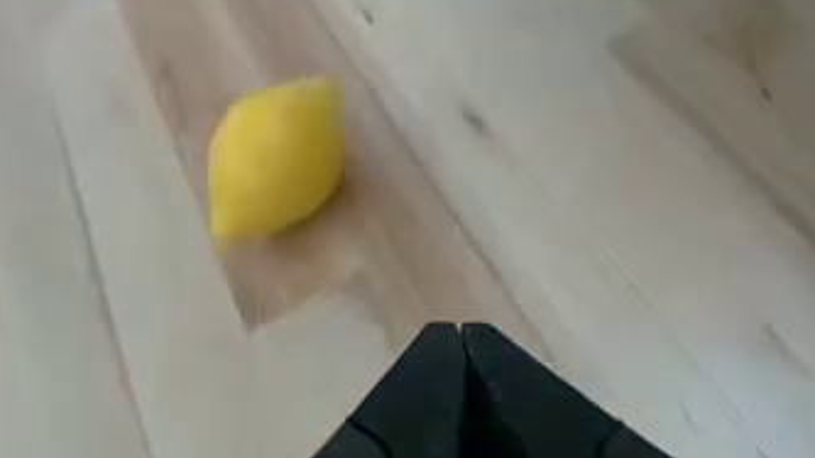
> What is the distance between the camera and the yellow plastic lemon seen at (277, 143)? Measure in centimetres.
25 cm
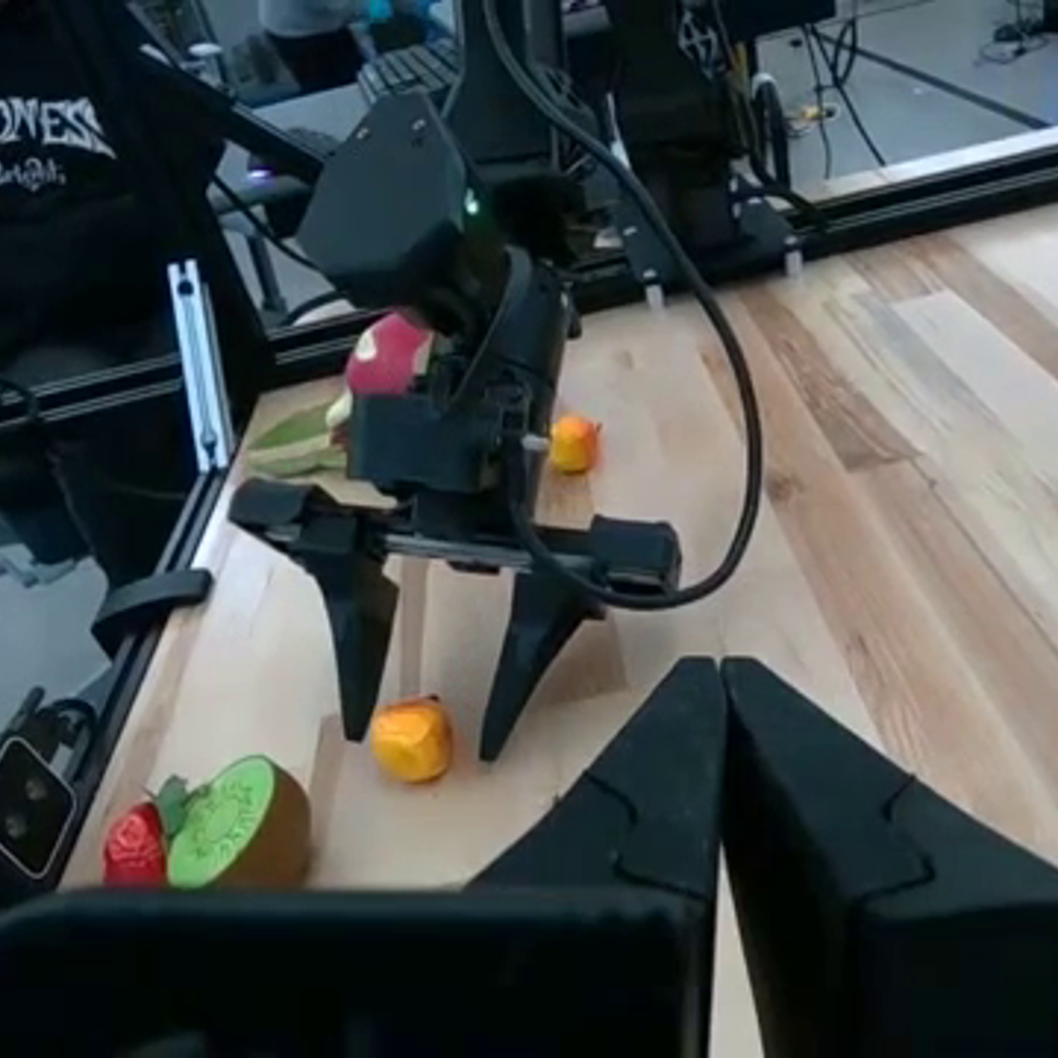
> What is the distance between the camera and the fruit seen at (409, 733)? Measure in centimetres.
36 cm
